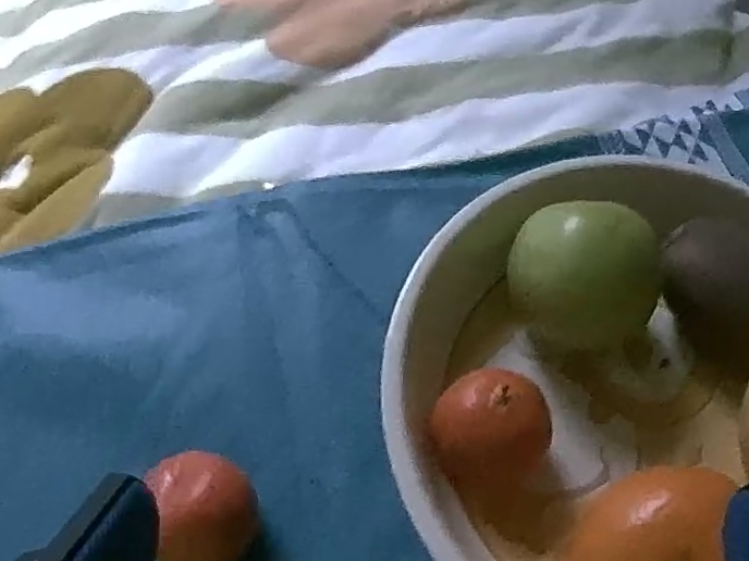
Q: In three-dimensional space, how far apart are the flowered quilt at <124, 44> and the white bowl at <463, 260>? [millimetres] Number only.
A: 567
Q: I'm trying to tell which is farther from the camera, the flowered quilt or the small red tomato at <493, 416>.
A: flowered quilt
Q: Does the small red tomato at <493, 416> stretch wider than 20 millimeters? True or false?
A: true
